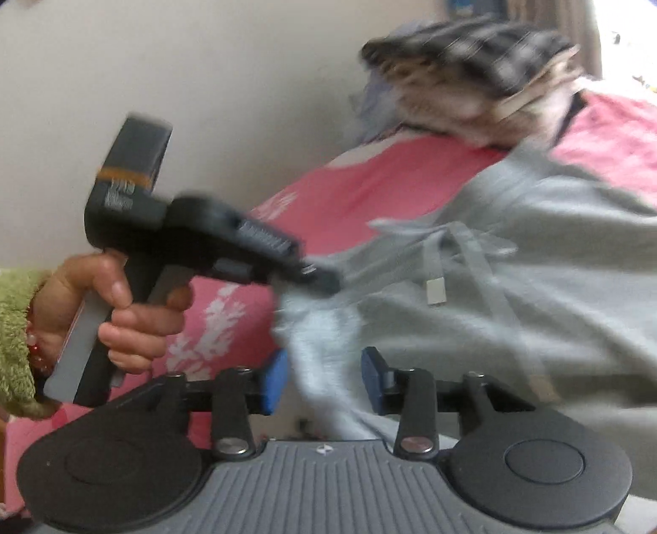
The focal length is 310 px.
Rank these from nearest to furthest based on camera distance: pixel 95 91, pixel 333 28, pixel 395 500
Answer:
pixel 395 500
pixel 95 91
pixel 333 28

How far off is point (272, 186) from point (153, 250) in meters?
1.084

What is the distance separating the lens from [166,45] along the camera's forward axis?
0.752 meters

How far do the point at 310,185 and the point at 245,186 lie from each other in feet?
2.610

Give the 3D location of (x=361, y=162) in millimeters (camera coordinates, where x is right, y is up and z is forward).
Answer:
(45, 145, 419)

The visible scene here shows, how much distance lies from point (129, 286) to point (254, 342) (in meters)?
0.133

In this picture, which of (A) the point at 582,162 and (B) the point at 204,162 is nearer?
(A) the point at 582,162

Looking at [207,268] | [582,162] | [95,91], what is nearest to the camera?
[207,268]

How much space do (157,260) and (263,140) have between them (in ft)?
3.372

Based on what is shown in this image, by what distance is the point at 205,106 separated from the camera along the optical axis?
35.89 inches

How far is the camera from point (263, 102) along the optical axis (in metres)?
0.993

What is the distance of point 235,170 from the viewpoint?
3.552 ft

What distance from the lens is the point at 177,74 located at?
0.819 meters

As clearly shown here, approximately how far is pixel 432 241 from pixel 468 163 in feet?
0.543

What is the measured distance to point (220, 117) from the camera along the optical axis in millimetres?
954

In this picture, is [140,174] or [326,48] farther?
[326,48]

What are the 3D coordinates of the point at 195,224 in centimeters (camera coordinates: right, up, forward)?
(-6.5, 2.1, 14.4)

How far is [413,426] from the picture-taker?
6.5 cm

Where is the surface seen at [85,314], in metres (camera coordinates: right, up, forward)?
(-0.139, -0.025, 0.140)

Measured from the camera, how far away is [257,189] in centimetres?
117.1

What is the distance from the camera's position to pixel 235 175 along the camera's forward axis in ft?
3.595

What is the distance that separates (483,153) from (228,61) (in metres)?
0.919

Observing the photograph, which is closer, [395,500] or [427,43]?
[395,500]
